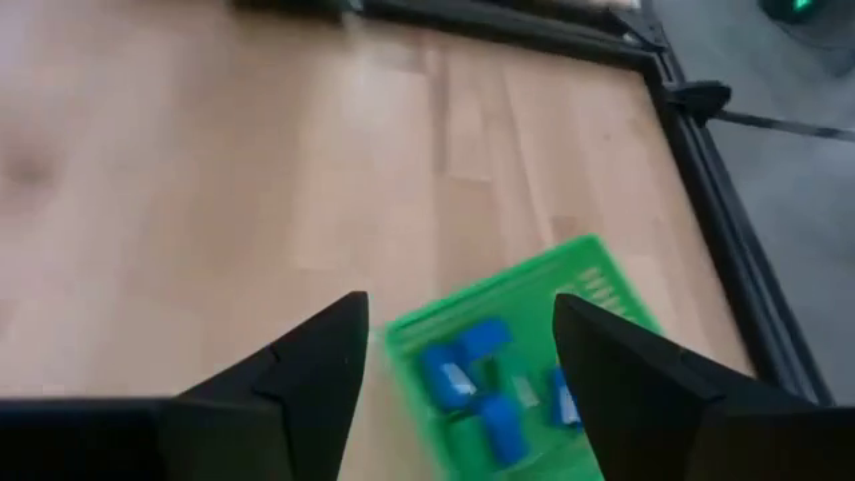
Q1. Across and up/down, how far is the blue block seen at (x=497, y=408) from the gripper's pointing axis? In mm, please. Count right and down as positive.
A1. [28, 112]

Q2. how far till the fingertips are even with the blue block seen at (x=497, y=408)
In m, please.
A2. 0.093

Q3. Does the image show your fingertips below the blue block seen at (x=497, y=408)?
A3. no

